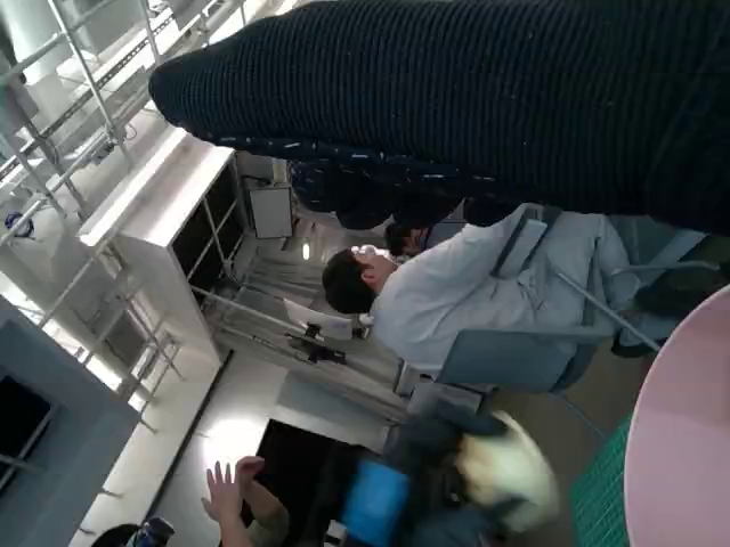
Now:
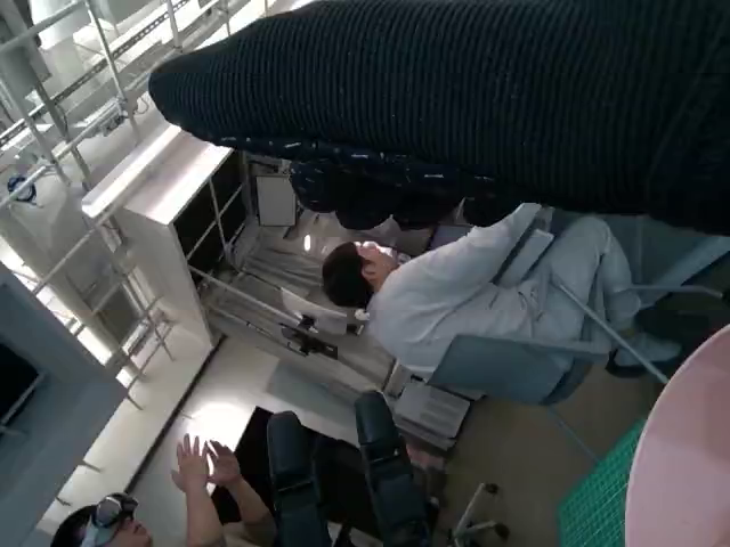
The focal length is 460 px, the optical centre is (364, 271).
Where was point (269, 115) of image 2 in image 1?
on the gripper
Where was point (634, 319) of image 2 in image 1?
[634, 299]
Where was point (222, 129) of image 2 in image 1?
on the gripper
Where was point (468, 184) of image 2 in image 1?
on the gripper
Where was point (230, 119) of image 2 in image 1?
on the gripper
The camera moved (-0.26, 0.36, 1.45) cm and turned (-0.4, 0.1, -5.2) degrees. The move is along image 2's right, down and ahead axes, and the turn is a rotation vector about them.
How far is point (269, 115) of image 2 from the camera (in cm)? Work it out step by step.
In image 1: it moves with the camera, so can't triangulate
Depth ≈ 8.2 cm
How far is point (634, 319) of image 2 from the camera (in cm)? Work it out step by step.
In image 1: (634, 299)
Lens distortion: small
Corrected for the turn = (634, 299) rotated by (0.4, -0.1, 5.2) degrees = (629, 320)
Shift in x = 629 - 634 = -5 px, too small to triangulate
Depth ≈ 114.1 cm
